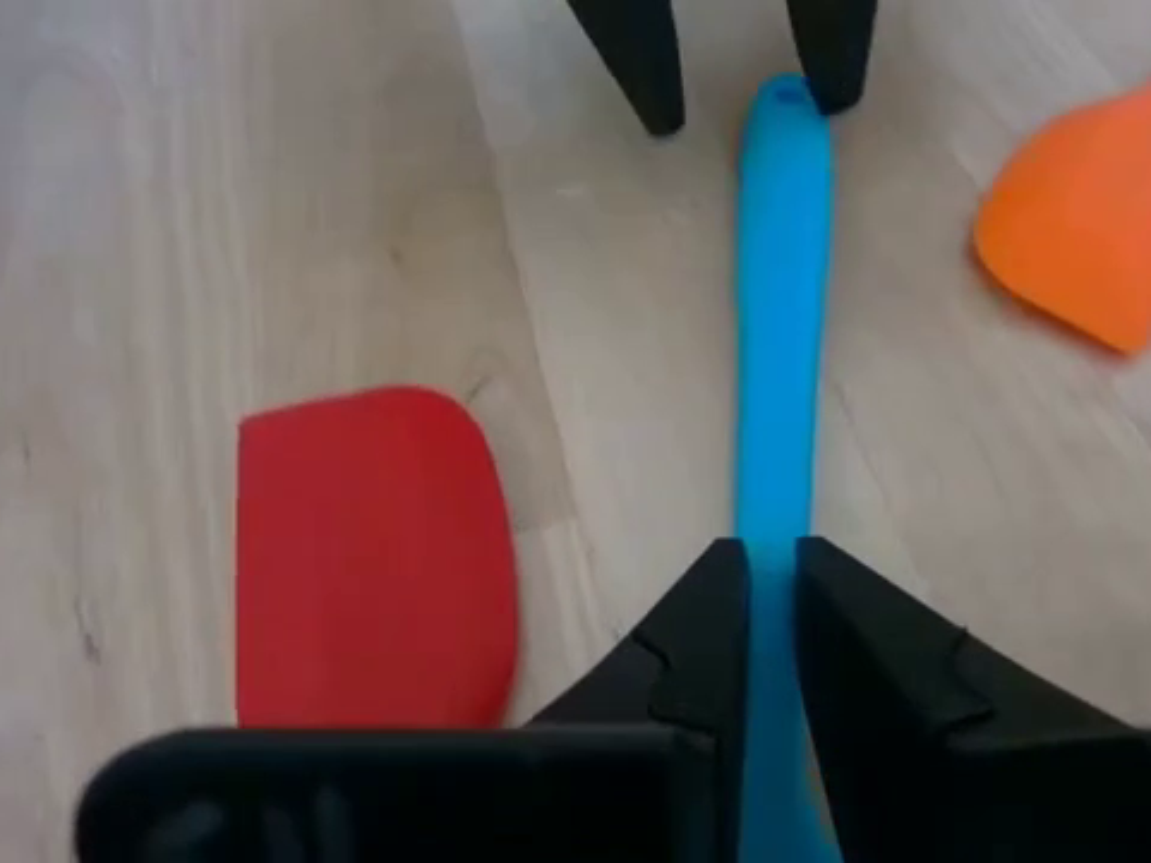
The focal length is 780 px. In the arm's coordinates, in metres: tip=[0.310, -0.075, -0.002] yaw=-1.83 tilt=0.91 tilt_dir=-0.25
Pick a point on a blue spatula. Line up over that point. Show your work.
Blue spatula: at (775, 315)
Spot straight below the gripper: (762, 587)
Gap right in the picture ≈ 0.003 m
Gap up in the picture ≈ 0.045 m
Picture right, in the arm's axes = (cos(yaw), sin(yaw)) = (cos(-1.83), sin(-1.83)) = (-0.256, -0.967)
Picture up, in the arm's axes = (-sin(yaw), cos(yaw)) = (0.967, -0.256)
Move = gap right × picture right + gap up × picture up = 0.003 × (-0.256, -0.967) + 0.045 × (0.967, -0.256) = (0.043, -0.014) m
New position = tip + move = (0.310, -0.075) + (0.043, -0.014) = (0.353, -0.089) m
Length of the move = √(0.043² + (-0.014)²) = 0.045 m
Lined up before moving (within 0.02 m)? 0.045 ≥ 0.02, so no
